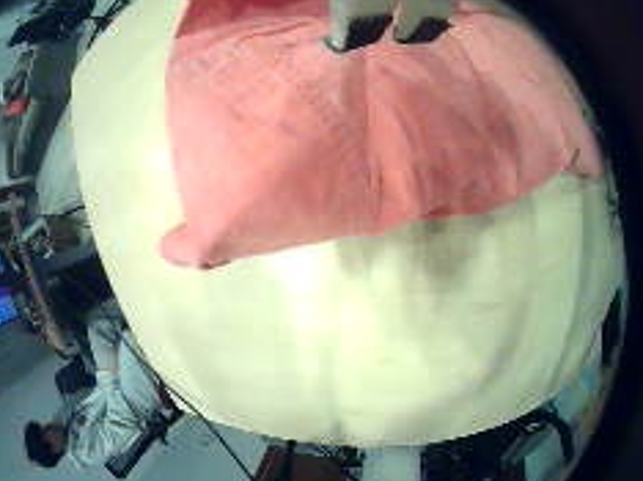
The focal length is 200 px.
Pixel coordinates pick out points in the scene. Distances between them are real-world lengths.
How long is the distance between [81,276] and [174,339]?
178.0 cm

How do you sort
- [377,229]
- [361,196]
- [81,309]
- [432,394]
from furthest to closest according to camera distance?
[81,309], [432,394], [377,229], [361,196]

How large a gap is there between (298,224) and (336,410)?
246mm

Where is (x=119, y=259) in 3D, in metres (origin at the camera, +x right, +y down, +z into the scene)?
(-0.286, 0.018, 0.202)

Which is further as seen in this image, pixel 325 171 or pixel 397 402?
pixel 397 402

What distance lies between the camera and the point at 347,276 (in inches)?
6.61

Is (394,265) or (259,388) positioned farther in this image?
(259,388)

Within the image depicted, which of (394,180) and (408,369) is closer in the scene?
(394,180)

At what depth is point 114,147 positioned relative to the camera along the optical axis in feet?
0.538

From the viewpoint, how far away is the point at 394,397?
0.190 m

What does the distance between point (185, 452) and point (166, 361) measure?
68.52 inches

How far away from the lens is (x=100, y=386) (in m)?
0.449

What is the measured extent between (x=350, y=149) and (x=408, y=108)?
0.054 metres

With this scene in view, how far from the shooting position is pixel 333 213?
101 millimetres

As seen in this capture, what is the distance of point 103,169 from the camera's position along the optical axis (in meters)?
0.172

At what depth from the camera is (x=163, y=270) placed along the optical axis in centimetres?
19.3

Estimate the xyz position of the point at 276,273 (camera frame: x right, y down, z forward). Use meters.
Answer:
(-0.039, 0.029, 0.175)

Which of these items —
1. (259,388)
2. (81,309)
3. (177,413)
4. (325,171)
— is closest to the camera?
(325,171)

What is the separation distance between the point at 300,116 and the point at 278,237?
49mm

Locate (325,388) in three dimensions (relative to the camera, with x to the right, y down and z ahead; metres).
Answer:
(0.014, 0.165, 0.199)

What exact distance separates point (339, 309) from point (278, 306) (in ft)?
0.182

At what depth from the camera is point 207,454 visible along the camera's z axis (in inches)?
34.03

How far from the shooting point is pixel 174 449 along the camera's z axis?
81.9cm
